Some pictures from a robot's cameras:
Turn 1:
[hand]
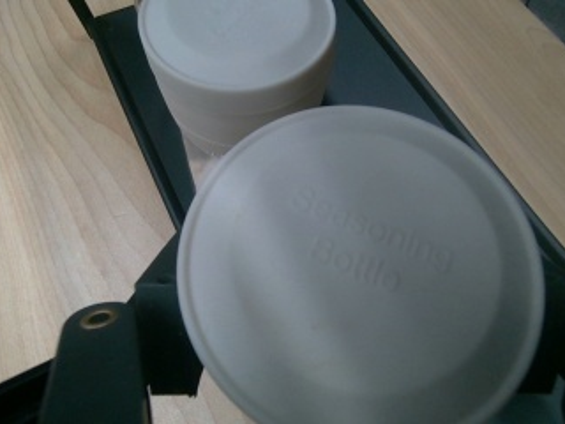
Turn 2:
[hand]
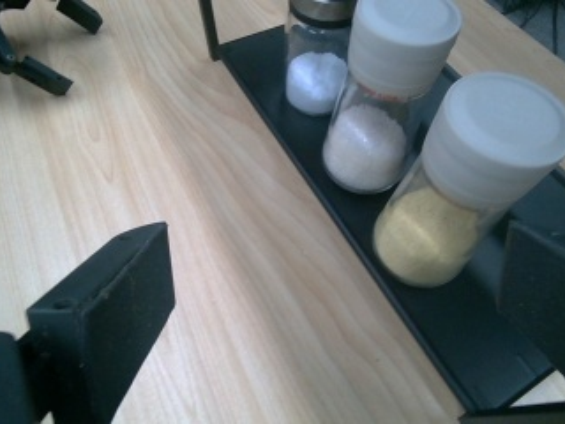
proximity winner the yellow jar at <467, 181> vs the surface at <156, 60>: yellow jar at <467, 181>
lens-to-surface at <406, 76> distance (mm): 198
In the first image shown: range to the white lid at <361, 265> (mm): 70
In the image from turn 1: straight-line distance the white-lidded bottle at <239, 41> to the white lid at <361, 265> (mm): 67
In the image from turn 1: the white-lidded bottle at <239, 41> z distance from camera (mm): 100
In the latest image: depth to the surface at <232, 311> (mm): 260
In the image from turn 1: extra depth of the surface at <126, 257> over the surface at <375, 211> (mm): 153
